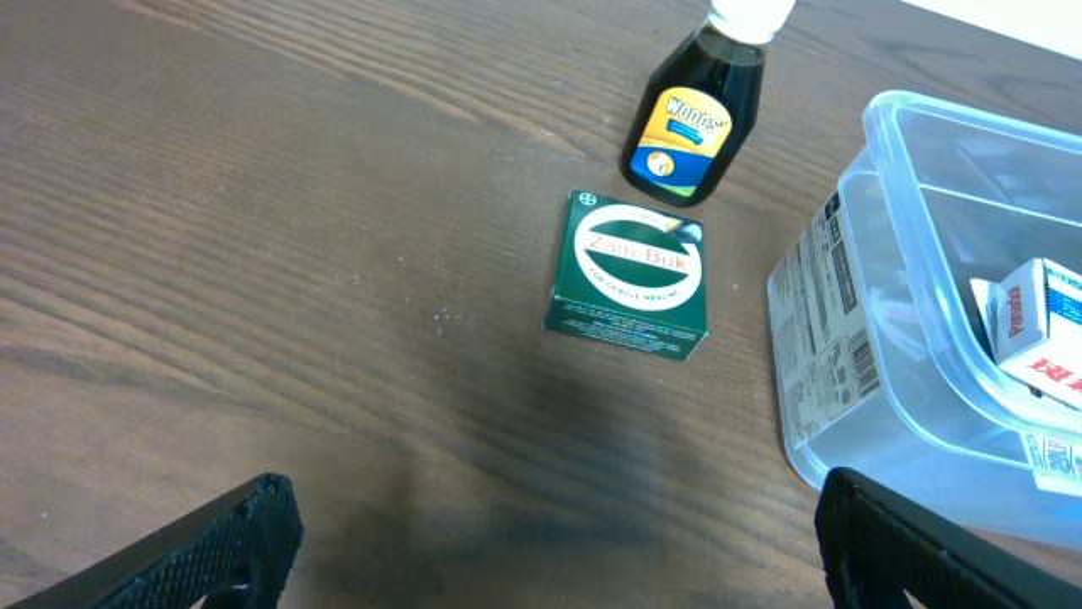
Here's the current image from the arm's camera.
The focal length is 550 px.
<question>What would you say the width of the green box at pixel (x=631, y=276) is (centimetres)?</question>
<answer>6.4 centimetres or so.</answer>
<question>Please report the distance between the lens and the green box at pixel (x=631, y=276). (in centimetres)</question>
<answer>I'd estimate 22.7 centimetres.</answer>
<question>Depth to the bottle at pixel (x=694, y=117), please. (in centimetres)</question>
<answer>Looks like 25.0 centimetres.</answer>
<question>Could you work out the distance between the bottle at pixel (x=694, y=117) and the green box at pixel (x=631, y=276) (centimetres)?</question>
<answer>My estimate is 8.4 centimetres.</answer>
